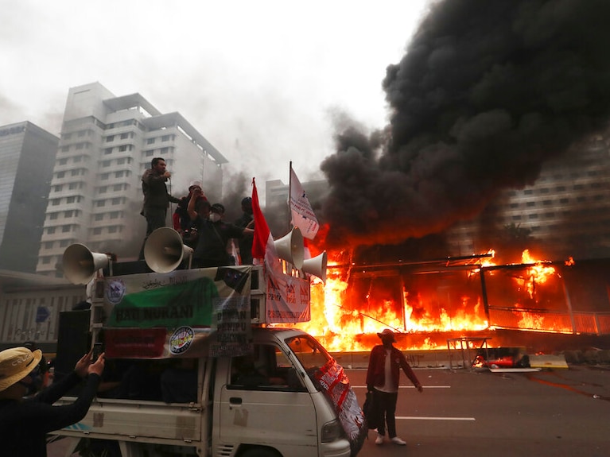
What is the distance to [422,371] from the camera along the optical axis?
11410 mm

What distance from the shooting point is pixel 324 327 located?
1619 cm

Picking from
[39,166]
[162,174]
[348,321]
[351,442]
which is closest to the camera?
[351,442]

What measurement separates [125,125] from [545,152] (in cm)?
4059

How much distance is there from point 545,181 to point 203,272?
24813mm

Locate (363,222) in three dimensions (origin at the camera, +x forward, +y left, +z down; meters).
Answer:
(17.04, -2.79, -0.27)

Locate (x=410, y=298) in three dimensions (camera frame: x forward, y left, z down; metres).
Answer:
(18.81, -5.60, 3.71)

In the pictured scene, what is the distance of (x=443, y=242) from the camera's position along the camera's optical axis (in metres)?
19.0

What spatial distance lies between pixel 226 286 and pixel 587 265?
62.1 ft

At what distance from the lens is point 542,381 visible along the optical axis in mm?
9262

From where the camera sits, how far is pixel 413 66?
19.3 meters

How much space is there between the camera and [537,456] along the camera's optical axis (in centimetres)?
442

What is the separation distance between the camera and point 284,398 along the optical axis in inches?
126

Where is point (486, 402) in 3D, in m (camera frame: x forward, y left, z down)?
(7.18, -3.66, 3.52)

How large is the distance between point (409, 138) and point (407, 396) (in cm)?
1471

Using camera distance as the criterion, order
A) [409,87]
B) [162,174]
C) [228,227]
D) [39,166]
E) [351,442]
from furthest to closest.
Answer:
[39,166] > [409,87] > [162,174] > [228,227] > [351,442]

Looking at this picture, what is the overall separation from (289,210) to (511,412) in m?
5.42

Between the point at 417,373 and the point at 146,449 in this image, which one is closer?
the point at 146,449

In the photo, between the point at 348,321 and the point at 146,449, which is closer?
the point at 146,449

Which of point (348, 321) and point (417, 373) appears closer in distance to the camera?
point (417, 373)

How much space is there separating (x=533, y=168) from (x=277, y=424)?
1804cm

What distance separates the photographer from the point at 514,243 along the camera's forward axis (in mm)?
21307

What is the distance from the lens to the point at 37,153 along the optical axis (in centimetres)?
3414
